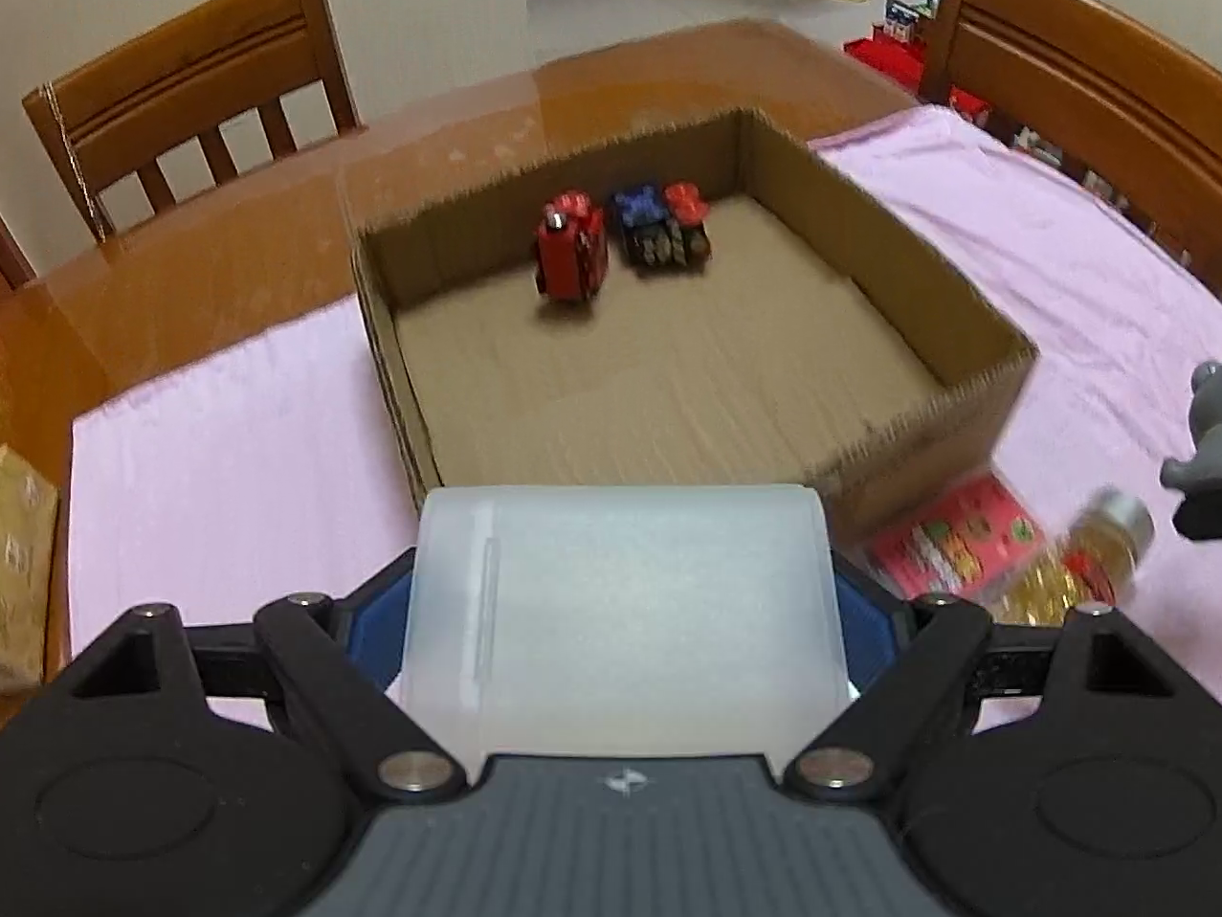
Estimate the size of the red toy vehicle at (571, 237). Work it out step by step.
Physical span: about 6.0 cm
Edge pixels: (571, 190), (571, 301)
Apparent span = 301 - 190 = 111 px
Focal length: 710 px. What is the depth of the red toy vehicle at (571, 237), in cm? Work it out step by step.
Depth = focal length * physical span / apparent span = 710 * 6.0 / 111 = 38.4 cm
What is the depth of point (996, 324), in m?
0.278
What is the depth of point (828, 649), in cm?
10.9
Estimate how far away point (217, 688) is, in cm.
8.5
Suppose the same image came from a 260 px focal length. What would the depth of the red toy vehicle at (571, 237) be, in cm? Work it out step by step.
Depth = focal length * physical span / apparent span = 260 * 6.0 / 111 = 14.1 cm
